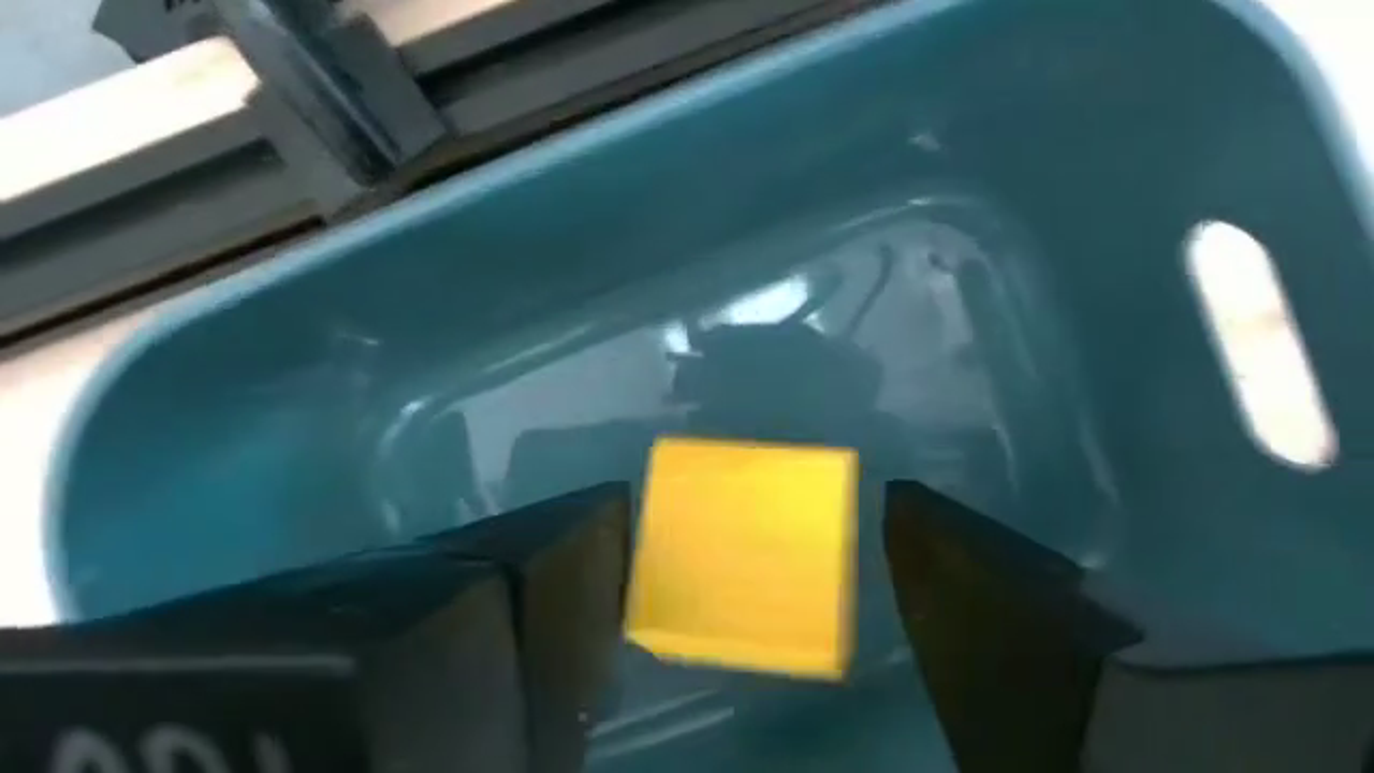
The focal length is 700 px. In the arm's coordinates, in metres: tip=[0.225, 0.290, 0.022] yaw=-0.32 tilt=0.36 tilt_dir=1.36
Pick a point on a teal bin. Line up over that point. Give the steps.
Teal bin: pixel (846, 250)
Going straight down, the gripper lands at: (752, 493)
Offset right in the picture ≈ 0.017 m
Offset up in the picture ≈ 0.046 m
Picture right, in the arm's axes = (cos(yaw), sin(yaw)) = (cos(-0.32), sin(-0.32)) = (0.949, -0.315)
Picture up, in the arm's axes = (-sin(yaw), cos(yaw)) = (0.315, 0.949)
Move = offset right × picture right + offset up × picture up = 0.017 × (0.949, -0.315) + 0.046 × (0.315, 0.949) = (0.031, 0.038) m
Target = tip + move = (0.225, 0.290) + (0.031, 0.038) = (0.256, 0.328) m
Distance to move = √(0.031² + 0.038²) = 0.049 m
Already lined up (within 0.02 m)? 0.049 ≥ 0.02, so no
